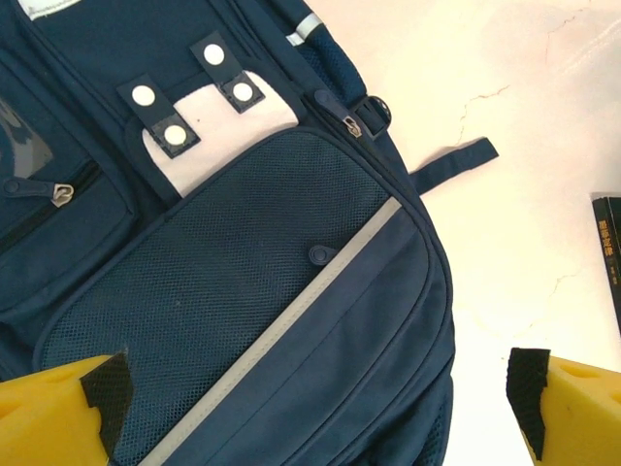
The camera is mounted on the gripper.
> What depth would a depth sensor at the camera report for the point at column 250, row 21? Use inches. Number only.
11.7
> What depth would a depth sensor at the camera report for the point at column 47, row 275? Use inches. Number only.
9.0
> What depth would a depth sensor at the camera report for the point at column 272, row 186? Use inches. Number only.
10.2
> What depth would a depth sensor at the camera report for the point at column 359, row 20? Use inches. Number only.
16.0
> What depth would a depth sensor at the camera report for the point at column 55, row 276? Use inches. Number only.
9.0
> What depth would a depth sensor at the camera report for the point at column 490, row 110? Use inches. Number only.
16.4
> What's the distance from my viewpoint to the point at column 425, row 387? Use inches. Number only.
11.0
